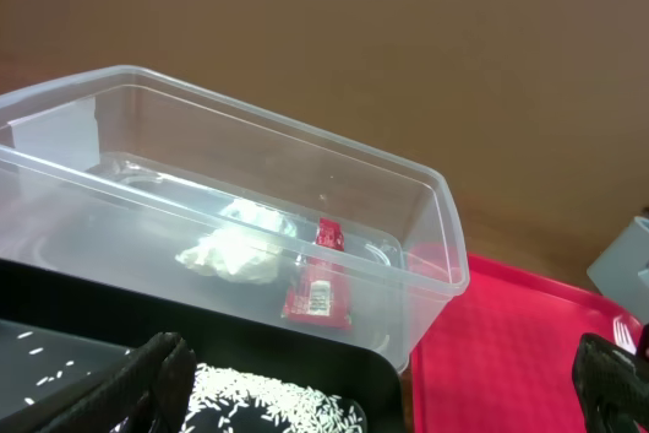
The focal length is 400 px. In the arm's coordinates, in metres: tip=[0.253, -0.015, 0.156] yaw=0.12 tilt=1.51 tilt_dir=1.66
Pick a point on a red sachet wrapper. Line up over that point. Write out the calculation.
Red sachet wrapper: pixel (318, 297)
Going straight down, the gripper lands: below the image
Error right in the image ~ -0.005 m
Error up in the image ~ 0.129 m
Image right, in the arm's axes = (cos(yaw), sin(yaw)) = (cos(0.12), sin(0.12)) = (0.993, 0.120)
Image up, in the arm's axes = (-sin(yaw), cos(yaw)) = (-0.120, 0.993)
Move = error right * image right + error up * image up = -0.005 * (0.993, 0.120) + 0.129 * (-0.120, 0.993) = (-0.020, 0.127) m
Target = tip + move = (0.253, -0.015) + (-0.020, 0.127) = (0.233, 0.112) m
Distance to move = sqrt((-0.020)**2 + 0.127**2) = 0.129 m
Lined up to begin with (within 0.02 m)? 0.129 >= 0.02, so no
